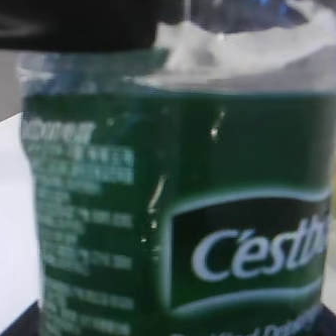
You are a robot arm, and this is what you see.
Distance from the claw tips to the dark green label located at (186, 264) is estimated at 5 cm.
